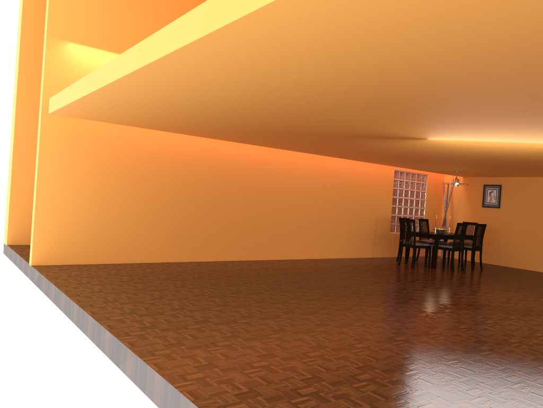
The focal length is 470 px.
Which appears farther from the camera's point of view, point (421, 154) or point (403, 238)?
point (403, 238)

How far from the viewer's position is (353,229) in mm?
8592

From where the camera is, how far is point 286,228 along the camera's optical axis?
7658mm

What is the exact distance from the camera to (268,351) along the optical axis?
296 cm

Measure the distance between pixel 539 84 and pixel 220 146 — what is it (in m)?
4.76

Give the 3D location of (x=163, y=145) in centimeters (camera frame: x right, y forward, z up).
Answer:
(-146, 634, 79)

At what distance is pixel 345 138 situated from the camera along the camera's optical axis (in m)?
5.41

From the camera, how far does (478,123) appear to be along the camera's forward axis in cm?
394

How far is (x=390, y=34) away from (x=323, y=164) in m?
6.02

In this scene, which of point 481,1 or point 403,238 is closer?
point 481,1

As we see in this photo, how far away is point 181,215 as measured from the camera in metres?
6.55

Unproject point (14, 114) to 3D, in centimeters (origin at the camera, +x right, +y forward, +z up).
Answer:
(-392, 716, 136)

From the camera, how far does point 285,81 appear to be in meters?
2.99

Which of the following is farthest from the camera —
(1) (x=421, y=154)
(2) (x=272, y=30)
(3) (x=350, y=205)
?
(3) (x=350, y=205)

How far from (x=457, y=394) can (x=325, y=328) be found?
4.14 feet

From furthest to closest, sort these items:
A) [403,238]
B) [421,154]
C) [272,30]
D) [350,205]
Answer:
[350,205] > [403,238] > [421,154] > [272,30]

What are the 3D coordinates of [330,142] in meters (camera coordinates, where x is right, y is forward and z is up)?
(0.72, 5.78, 0.76)

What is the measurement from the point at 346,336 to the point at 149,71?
7.48ft

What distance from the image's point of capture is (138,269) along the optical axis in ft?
18.7

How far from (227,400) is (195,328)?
121 cm

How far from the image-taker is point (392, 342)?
3.35 meters

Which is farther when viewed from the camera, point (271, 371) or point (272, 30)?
point (271, 371)

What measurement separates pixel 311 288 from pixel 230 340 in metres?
2.22
